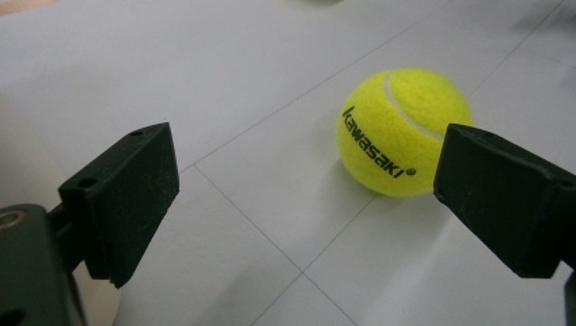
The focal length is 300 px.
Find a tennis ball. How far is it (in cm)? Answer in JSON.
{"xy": [401, 109], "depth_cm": 12.6}
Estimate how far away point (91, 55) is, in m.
0.24
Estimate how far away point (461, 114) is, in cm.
12.9
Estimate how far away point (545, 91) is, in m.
0.24
